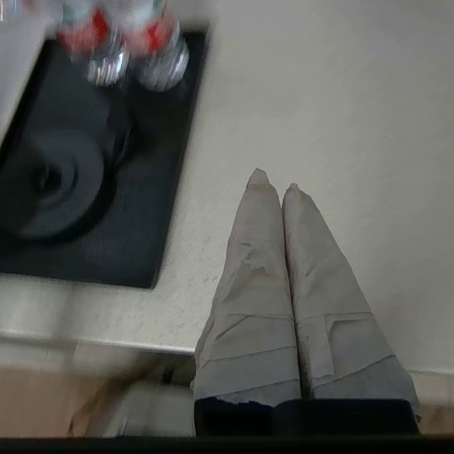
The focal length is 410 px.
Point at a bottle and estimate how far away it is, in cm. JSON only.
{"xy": [146, 23], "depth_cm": 43.9}
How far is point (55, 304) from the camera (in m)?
0.433
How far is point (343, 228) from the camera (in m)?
0.408
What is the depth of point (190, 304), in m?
0.409
